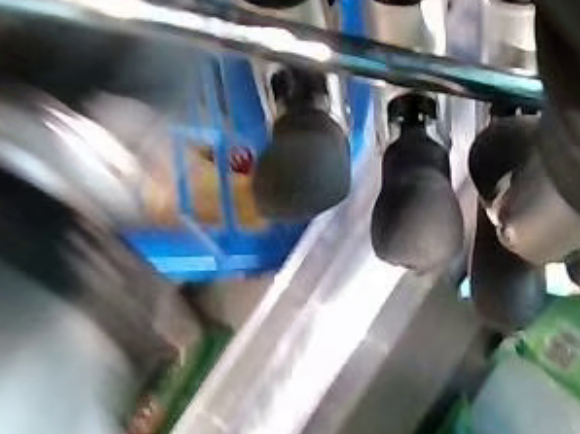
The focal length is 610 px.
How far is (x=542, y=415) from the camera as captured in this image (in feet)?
1.37

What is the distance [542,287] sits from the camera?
11.8 cm

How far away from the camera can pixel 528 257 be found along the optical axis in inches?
4.09

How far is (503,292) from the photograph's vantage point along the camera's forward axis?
120mm

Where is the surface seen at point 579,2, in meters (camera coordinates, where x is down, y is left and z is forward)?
(-0.021, -0.028, 0.058)

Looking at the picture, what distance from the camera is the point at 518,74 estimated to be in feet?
0.38

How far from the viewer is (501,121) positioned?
12.2 cm

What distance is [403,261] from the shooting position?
0.12 m

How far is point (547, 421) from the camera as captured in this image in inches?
16.29

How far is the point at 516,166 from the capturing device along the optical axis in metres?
0.10
